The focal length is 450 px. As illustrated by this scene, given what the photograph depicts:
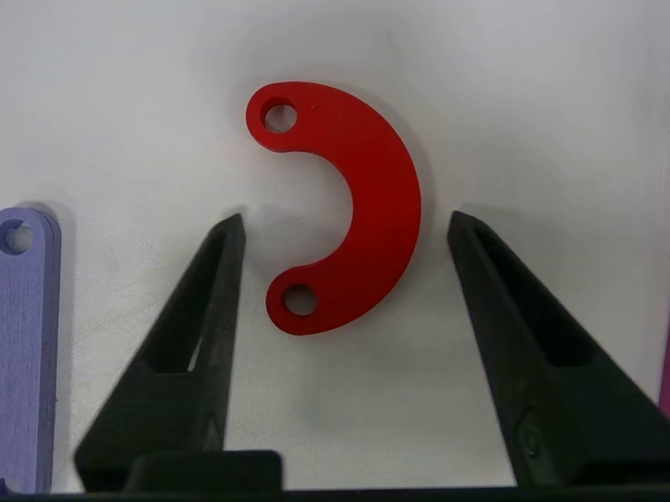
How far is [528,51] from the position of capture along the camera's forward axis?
133mm

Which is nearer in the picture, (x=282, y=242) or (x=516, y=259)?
(x=516, y=259)

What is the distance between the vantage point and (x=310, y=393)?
128 millimetres

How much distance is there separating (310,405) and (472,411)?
1.81 inches

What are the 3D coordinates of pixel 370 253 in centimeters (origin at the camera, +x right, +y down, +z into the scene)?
(1.0, 0.1, 12.2)

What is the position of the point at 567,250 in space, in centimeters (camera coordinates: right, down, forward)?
(6.6, 0.0, 13.0)

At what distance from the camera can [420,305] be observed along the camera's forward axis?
129mm

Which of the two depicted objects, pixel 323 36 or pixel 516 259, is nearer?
pixel 516 259

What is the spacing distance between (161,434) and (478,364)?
9.2 cm

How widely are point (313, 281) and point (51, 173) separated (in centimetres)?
8.5

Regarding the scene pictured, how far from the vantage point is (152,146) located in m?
0.131

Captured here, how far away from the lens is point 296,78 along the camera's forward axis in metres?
0.132

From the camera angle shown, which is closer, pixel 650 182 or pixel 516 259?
pixel 516 259

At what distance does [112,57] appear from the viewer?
13.2cm

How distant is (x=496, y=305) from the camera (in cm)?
9.5

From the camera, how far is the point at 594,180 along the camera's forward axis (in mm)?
131

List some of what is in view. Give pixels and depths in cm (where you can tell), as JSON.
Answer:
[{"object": "flat red half-ring curve", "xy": [361, 210]}, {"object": "purple strip", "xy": [16, 348], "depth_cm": 12.1}]
